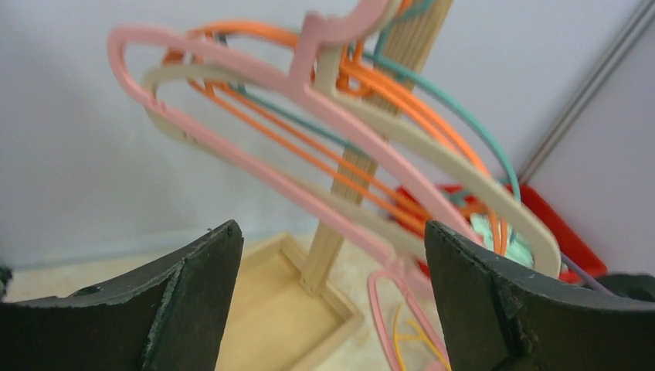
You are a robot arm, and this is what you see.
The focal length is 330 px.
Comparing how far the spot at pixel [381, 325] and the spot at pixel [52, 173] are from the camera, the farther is the spot at pixel [381, 325].
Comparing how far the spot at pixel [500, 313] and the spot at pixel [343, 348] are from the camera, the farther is the spot at pixel [343, 348].
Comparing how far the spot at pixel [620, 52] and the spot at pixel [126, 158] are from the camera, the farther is the spot at pixel [620, 52].
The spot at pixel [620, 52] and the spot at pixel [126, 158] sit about 39.5 in from each other.
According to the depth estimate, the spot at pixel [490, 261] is 3.8 in from the camera.
